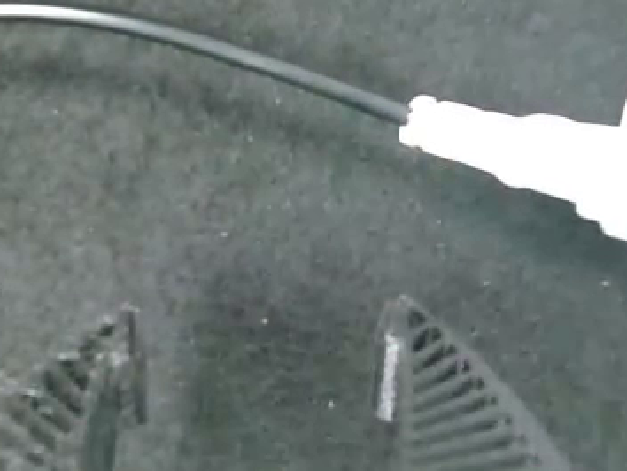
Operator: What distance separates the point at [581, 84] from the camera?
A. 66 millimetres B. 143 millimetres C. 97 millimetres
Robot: B.
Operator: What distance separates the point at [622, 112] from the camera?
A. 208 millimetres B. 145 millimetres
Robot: B.
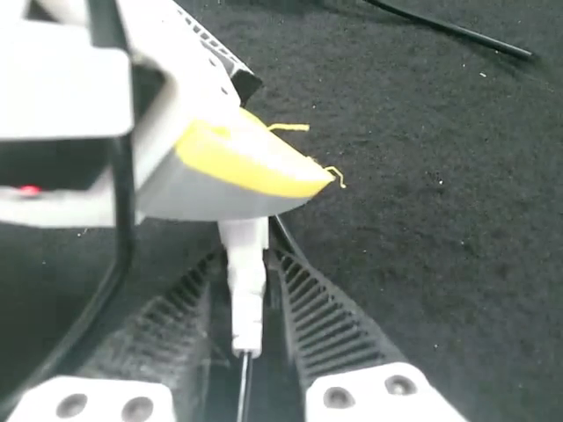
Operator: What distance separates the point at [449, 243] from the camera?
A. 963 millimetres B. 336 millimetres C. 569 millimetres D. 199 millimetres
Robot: D.
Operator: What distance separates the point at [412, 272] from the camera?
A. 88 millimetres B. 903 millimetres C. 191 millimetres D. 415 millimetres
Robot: C.
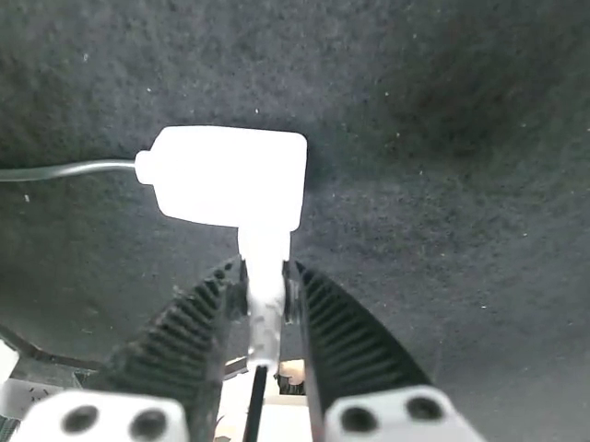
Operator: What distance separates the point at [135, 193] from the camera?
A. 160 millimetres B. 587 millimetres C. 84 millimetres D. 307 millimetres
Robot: A.
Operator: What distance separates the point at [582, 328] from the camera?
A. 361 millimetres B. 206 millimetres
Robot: B.
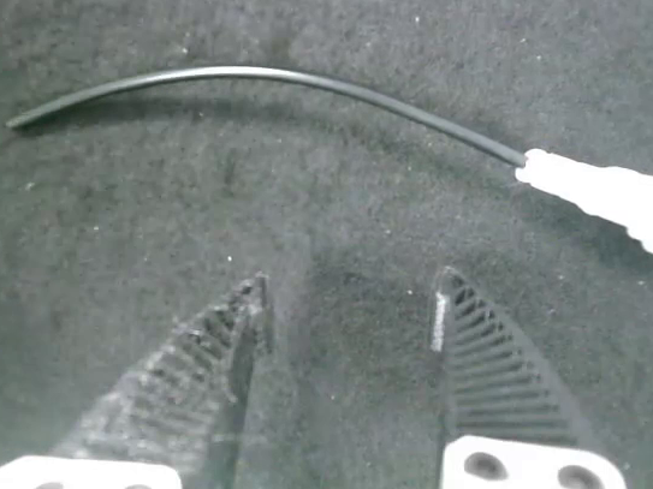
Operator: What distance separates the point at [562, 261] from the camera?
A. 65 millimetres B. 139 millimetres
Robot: B.
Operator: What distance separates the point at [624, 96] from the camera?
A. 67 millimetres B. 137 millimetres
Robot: B.
